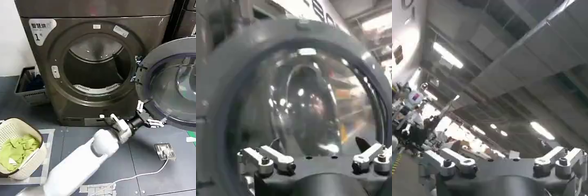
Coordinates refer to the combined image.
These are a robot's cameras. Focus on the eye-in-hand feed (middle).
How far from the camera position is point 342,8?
5.554 metres

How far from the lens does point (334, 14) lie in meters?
5.250

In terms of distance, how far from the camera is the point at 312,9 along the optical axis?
3.543 meters

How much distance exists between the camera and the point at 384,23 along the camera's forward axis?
5977 millimetres

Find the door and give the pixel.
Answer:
[301,107]
